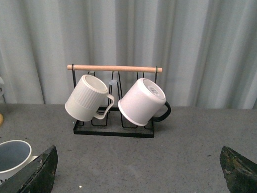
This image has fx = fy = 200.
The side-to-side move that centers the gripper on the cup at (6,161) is 22.6 centimetres to the left.
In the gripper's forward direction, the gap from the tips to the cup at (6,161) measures 19.9 centimetres.
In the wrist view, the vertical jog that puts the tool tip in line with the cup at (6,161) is 21.3 centimetres down.
